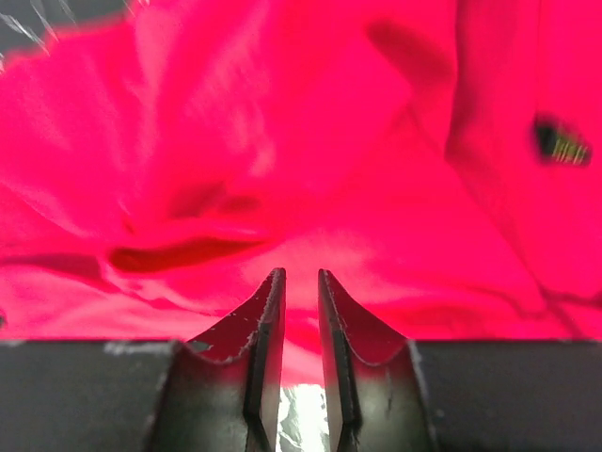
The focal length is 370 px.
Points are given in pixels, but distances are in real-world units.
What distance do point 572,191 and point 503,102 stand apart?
45mm

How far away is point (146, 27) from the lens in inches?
6.28

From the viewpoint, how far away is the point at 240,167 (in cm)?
17.5

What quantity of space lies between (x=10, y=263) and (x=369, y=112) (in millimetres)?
268

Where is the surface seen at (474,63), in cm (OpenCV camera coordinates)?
(6.3, -6.2, 13.6)

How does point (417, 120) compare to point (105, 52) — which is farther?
point (105, 52)

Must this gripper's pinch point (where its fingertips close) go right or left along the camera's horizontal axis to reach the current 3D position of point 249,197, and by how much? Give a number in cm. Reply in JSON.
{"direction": "left", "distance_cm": 2.5}

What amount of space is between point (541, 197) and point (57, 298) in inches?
11.73

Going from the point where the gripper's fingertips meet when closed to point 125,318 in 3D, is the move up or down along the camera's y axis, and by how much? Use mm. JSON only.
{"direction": "down", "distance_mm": 40}

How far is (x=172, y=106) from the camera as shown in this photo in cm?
16.8

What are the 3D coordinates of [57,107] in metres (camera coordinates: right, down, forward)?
(-0.129, -0.064, 0.191)

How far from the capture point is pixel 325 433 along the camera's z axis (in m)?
0.238

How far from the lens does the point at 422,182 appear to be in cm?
15.6

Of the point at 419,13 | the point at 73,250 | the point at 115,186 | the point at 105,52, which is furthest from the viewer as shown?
the point at 73,250

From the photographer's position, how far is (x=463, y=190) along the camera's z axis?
155 millimetres

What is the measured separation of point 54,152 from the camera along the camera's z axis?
0.203m

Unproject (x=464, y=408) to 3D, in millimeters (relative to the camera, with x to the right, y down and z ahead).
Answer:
(13, 15, 31)

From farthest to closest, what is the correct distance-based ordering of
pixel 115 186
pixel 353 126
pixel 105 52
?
pixel 115 186 > pixel 105 52 > pixel 353 126

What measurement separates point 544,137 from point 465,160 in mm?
29

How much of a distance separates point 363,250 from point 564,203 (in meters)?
0.084

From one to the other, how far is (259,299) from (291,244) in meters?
0.077

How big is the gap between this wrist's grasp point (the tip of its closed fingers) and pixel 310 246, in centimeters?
3.6

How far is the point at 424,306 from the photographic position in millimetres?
179

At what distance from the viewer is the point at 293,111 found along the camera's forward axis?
6.24 inches

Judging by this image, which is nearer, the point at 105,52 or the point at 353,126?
the point at 353,126

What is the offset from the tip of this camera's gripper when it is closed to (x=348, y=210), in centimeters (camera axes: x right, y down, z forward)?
(2.2, -2.8, 1.8)

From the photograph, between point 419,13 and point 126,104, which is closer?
point 419,13
